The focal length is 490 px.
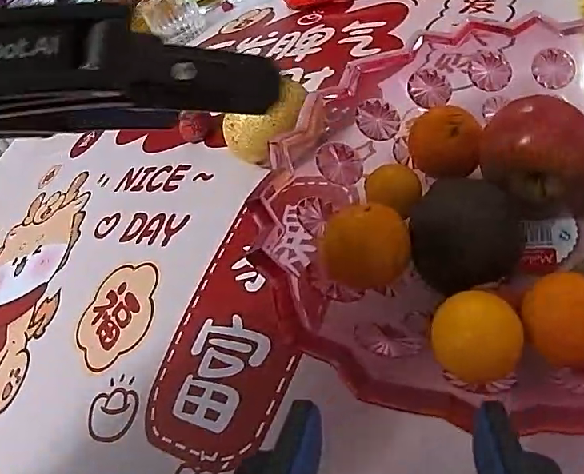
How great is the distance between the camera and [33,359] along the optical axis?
1.183 feet

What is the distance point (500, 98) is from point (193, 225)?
0.788 ft

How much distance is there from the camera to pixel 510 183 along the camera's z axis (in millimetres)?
228

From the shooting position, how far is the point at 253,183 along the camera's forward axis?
378mm

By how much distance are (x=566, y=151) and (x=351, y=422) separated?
17.0 centimetres

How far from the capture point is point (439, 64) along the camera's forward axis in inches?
11.76

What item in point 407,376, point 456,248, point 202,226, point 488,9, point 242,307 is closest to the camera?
point 407,376

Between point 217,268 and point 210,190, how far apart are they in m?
0.088

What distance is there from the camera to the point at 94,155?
0.550 m

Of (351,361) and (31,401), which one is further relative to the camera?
(31,401)

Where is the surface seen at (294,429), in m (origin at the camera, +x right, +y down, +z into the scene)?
(0.000, 0.043, 0.105)

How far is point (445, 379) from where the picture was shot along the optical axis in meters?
0.160

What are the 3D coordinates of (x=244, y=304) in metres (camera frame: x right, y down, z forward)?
(-0.030, 0.041, 0.302)

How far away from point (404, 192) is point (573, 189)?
0.088m

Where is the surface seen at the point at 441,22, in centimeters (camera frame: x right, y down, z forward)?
(14.0, -22.1, 44.7)

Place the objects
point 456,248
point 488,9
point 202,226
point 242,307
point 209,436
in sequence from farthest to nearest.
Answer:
point 488,9, point 202,226, point 242,307, point 209,436, point 456,248

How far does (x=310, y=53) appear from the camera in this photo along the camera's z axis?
0.497 m

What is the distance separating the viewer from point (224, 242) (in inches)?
13.68

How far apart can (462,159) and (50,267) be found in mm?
381

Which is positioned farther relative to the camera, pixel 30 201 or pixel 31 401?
pixel 30 201

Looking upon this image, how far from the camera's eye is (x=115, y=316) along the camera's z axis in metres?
0.347

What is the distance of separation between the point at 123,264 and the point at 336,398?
0.223 meters
